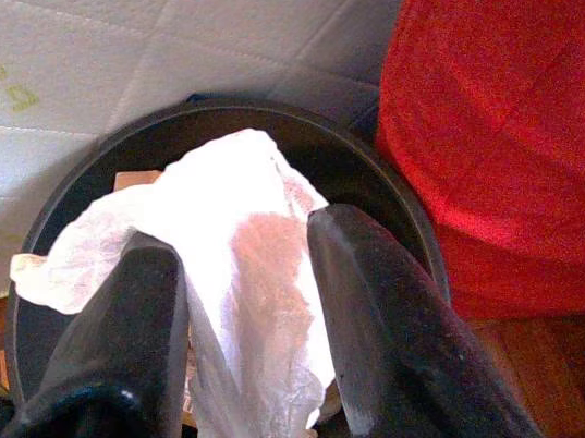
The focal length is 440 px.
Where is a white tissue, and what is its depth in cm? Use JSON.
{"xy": [227, 251], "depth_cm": 10.3}
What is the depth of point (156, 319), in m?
0.066
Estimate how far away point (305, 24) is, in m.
0.269
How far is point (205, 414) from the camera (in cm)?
10.0
